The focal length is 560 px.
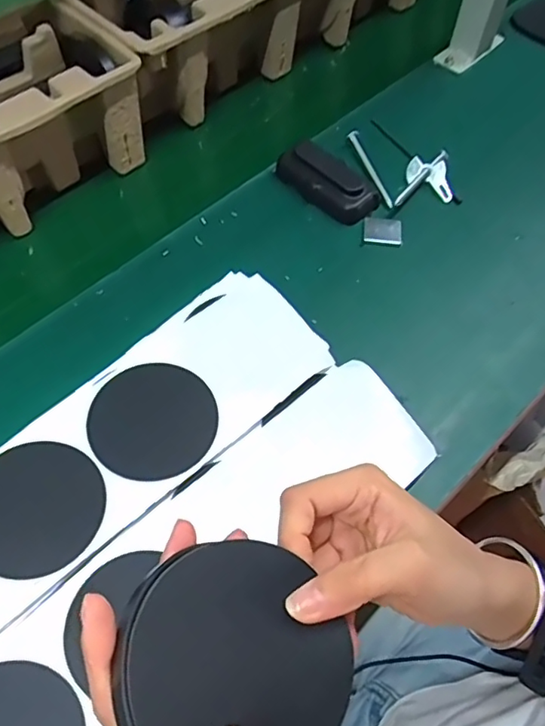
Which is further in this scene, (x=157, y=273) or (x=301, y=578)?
(x=157, y=273)

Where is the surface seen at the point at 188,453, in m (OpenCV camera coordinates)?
(-0.061, 0.067, 0.412)

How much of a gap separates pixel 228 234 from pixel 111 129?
5.98 inches

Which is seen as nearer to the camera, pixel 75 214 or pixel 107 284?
pixel 107 284

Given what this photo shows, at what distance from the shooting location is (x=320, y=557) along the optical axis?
275mm

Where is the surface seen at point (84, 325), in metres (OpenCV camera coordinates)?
(-0.169, -0.033, 0.513)

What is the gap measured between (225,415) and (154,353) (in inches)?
3.14

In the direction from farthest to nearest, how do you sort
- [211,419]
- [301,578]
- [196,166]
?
[196,166] → [211,419] → [301,578]

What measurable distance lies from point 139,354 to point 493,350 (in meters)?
0.297

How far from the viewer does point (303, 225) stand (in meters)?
0.562

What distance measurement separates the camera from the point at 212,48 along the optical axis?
0.611 m

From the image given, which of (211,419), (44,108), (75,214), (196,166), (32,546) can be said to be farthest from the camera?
(196,166)

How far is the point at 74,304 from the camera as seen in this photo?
0.506m

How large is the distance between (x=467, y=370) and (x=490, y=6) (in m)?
0.457

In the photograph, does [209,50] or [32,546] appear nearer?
[32,546]

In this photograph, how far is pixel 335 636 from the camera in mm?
234

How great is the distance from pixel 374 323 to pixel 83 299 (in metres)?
0.258

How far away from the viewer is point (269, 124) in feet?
2.206

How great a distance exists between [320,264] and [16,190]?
28.1cm

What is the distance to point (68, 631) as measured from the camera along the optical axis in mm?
345

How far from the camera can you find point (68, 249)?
57.4cm

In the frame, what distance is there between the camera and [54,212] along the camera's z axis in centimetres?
56.4

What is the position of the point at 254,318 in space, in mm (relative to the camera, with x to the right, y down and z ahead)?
(-15, -36, 471)
